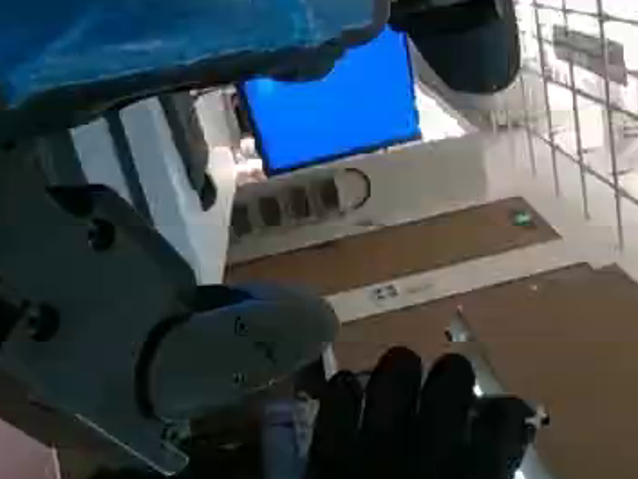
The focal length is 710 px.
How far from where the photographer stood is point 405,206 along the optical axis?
448.2 centimetres

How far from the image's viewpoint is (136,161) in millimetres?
1120

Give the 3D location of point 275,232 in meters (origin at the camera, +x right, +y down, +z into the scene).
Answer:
(-0.249, -0.048, 4.248)

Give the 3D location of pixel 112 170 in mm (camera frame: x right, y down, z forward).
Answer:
(-320, -109, 1138)

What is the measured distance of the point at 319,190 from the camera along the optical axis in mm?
4278

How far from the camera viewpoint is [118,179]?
1.147m

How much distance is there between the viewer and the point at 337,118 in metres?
1.283

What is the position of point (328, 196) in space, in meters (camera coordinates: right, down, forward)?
(0.059, -0.266, 4.300)

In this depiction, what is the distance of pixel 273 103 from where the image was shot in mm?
1269

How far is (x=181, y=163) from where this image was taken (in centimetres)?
121.4

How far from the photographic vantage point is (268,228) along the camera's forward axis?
4.231 metres

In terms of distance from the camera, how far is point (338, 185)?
4.306 m

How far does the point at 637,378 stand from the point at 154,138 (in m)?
2.485

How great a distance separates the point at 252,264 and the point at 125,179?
3079mm
